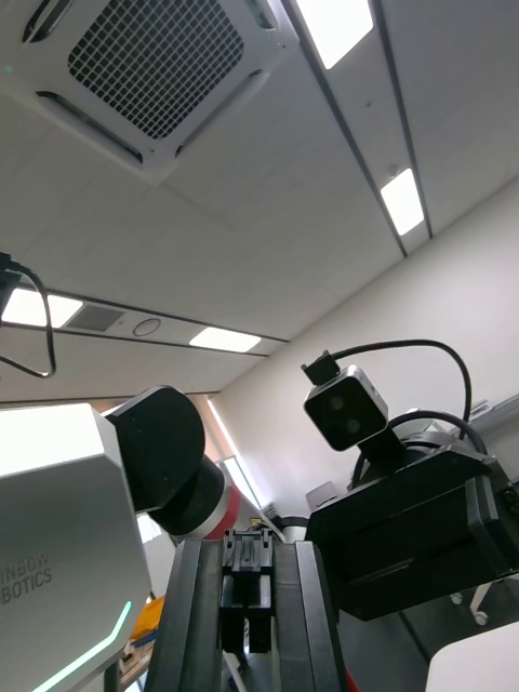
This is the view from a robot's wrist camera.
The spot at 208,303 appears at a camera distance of 142.3 inches.
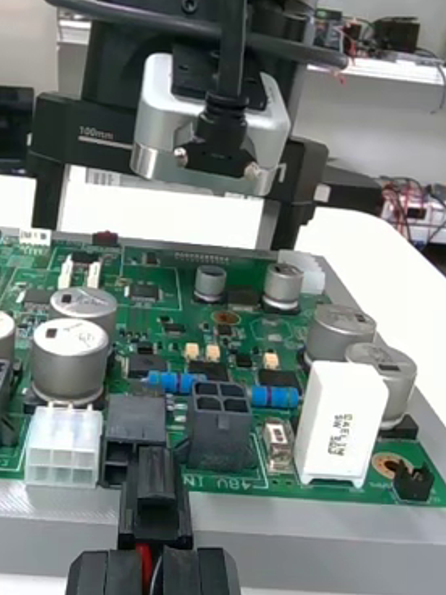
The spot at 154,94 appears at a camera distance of 6.6 inches.
